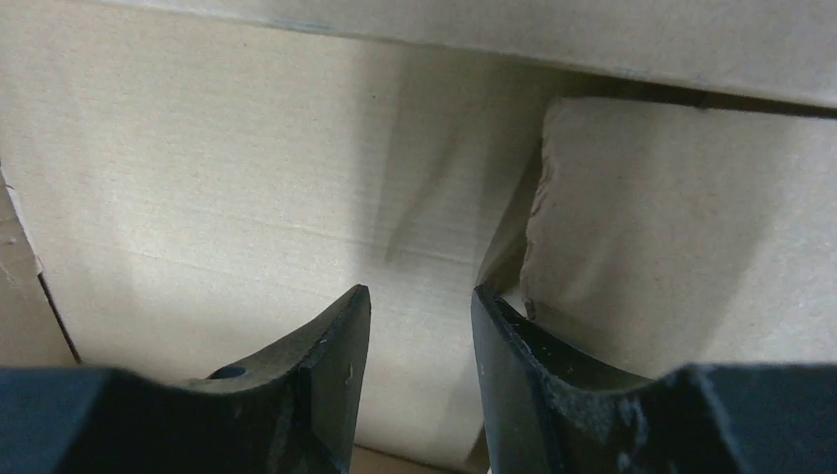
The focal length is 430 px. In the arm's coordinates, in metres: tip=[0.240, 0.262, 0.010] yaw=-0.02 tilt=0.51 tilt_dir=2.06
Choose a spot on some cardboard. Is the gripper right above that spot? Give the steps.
Cardboard: pixel (678, 274)
Where the gripper would land: (425, 284)
Error right in the image ≈ 0.077 m
Error up in the image ≈ 0.021 m
Image right, in the arm's axes = (cos(yaw), sin(yaw)) = (cos(-0.02), sin(-0.02)) = (1.000, -0.020)
Image up, in the arm's axes = (-sin(yaw), cos(yaw)) = (0.020, 1.000)
Move = error right × image right + error up × image up = 0.077 × (1.000, -0.020) + 0.021 × (0.020, 1.000) = (0.077, 0.019) m
Goal = tip + move = (0.240, 0.262) + (0.077, 0.019) = (0.317, 0.281) m
Distance to move = √(0.077² + 0.019²) = 0.079 m
Lined up (within 0.02 m)? 0.079 ≥ 0.02, so no
